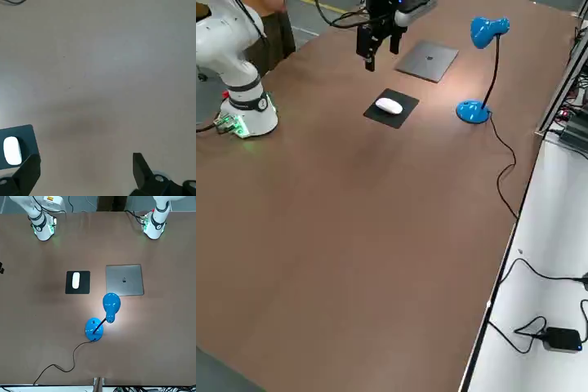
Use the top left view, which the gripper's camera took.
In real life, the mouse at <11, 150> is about 11.2 cm long.
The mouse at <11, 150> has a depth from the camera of 58.8 cm.
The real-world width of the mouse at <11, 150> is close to 6.3 cm.
